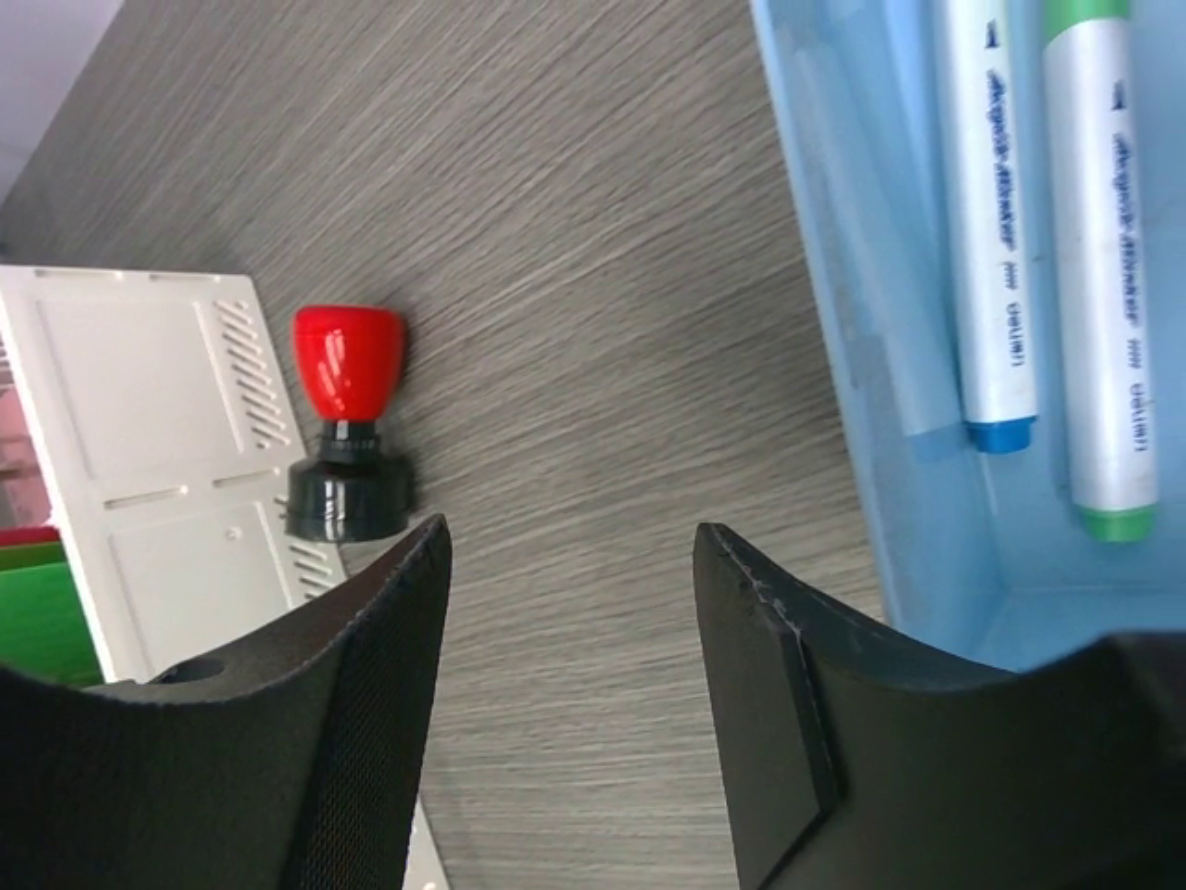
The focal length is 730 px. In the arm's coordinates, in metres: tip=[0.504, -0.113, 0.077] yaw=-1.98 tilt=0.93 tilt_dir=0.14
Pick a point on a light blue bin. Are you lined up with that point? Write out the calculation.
Light blue bin: pixel (994, 573)
Going straight down, the gripper lands at: (703, 494)
Offset right in the picture ≈ 0.072 m
Offset up in the picture ≈ -0.008 m
Picture right, in the arm's axes = (cos(yaw), sin(yaw)) = (cos(-1.98), sin(-1.98)) = (-0.398, -0.917)
Picture up, in the arm's axes = (-sin(yaw), cos(yaw)) = (0.917, -0.398)
Move = offset right × picture right + offset up × picture up = 0.072 × (-0.398, -0.917) + (-0.008) × (0.917, -0.398) = (-0.036, -0.063) m
New position = tip + move = (0.504, -0.113) + (-0.036, -0.063) = (0.468, -0.176) m
Distance to move = √((-0.036)² + (-0.063)²) = 0.073 m
Lined up (within 0.02 m)? 0.073 ≥ 0.02, so no
